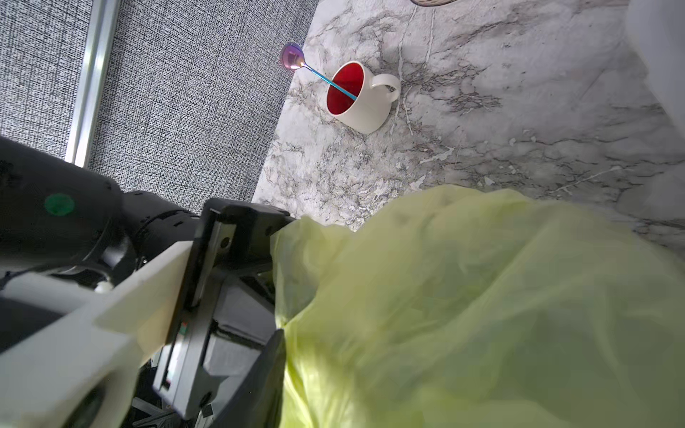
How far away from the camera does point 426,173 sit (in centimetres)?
34.8

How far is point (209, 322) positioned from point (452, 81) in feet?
1.289

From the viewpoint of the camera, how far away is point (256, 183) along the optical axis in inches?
30.71

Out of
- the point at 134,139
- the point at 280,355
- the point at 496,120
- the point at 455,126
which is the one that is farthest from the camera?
the point at 134,139

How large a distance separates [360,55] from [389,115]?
17.3 cm

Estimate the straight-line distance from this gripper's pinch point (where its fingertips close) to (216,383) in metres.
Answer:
0.076

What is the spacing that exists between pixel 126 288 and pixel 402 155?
36.3 centimetres

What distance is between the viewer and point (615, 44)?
0.231 m

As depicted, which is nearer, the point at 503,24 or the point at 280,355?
the point at 280,355

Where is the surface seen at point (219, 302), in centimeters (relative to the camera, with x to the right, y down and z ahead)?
(-5.9, 4.6, 12.5)

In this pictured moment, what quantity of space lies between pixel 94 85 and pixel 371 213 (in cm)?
60.3

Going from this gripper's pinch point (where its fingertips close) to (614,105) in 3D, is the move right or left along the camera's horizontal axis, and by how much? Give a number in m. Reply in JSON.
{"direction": "right", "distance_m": 0.264}

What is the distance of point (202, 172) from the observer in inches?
26.72

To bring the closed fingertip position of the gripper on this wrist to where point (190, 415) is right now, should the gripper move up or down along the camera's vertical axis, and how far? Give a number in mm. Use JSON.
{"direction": "down", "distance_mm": 49}

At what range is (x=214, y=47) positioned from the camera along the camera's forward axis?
23.52 inches

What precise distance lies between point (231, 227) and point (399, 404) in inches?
4.24

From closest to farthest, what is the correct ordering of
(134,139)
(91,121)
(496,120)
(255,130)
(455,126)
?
(496,120) → (455,126) → (91,121) → (134,139) → (255,130)

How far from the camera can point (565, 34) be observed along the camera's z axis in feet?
0.854

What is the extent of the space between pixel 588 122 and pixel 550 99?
0.042 meters

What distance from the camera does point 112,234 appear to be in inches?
5.48

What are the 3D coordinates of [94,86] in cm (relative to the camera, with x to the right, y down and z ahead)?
(-48.4, -22.7, 48.3)

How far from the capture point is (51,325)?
6.8 cm

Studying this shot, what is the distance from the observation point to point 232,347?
0.119 metres

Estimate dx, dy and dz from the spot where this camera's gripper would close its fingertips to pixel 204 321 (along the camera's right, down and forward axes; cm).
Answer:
(-6.8, 0.5, 2.9)

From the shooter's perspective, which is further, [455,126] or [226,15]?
[226,15]

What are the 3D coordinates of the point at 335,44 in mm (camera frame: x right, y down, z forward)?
(4, -362, 571)

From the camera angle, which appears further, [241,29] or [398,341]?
[241,29]
